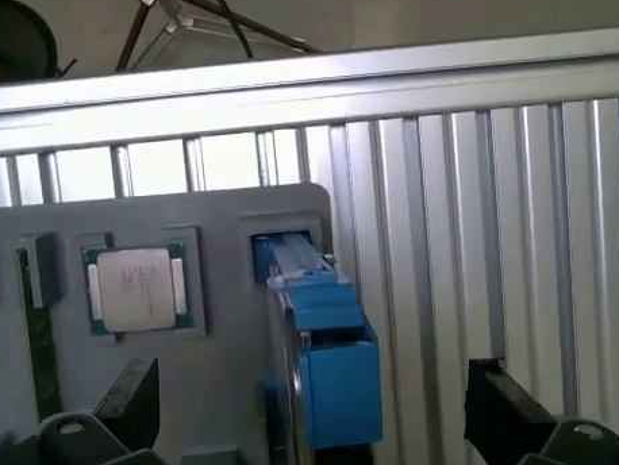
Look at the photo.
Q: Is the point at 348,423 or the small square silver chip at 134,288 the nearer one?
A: Checking the point at 348,423 against the small square silver chip at 134,288, the one with less depth is the point at 348,423.
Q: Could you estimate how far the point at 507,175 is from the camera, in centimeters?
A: The distance from the camera to the point at 507,175 is 31.2 cm.
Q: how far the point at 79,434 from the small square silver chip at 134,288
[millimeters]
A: Measured point to point, the point at 79,434 and the small square silver chip at 134,288 are 185 mm apart.
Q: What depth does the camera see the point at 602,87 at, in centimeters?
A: From where the picture was taken, the point at 602,87 is about 31.4 cm away.
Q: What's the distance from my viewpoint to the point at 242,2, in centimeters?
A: From the viewpoint of this photo, the point at 242,2 is 108.2 cm away.
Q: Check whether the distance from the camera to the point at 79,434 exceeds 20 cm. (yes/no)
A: No.
